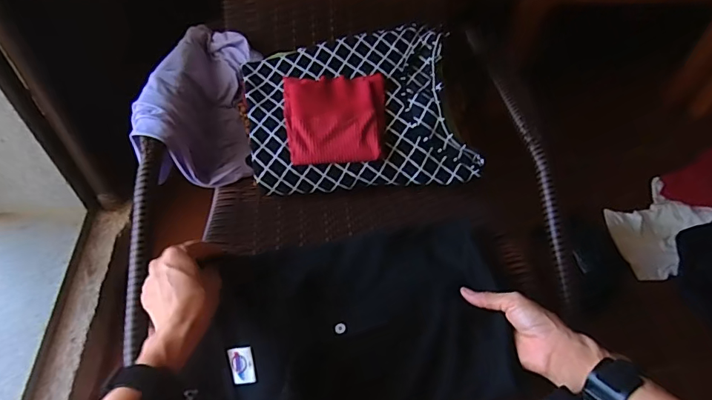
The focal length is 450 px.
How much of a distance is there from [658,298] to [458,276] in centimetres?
70.9

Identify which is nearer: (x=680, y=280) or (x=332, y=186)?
(x=332, y=186)

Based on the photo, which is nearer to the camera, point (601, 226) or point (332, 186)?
point (332, 186)

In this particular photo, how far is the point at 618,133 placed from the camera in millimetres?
1271

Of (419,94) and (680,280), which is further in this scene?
(680,280)

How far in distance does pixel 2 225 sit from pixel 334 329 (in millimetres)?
845

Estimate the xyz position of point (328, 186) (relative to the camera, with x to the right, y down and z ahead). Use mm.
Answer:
(-42, -21, 681)

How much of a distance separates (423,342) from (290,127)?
0.354 metres

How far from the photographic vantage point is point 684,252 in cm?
103.2

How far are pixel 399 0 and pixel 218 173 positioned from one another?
1.689ft

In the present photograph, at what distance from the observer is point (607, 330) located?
103.3cm

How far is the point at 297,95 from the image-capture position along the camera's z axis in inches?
26.58

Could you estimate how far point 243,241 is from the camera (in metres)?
0.616

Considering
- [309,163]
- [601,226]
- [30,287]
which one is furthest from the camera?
[601,226]

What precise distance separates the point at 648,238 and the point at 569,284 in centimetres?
66.6

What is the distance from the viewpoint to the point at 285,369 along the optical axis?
494 mm

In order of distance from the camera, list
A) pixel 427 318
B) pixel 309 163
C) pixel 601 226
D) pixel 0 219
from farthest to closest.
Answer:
pixel 601 226 > pixel 0 219 > pixel 309 163 > pixel 427 318

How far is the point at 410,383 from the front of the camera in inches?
19.62

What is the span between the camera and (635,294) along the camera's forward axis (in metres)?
1.014

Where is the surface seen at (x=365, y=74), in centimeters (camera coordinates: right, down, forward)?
(1.5, -19.9, 71.7)

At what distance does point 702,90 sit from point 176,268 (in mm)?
1892

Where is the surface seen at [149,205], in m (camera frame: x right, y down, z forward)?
(-0.263, 0.007, 0.578)

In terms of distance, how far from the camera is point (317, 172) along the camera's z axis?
66.9cm
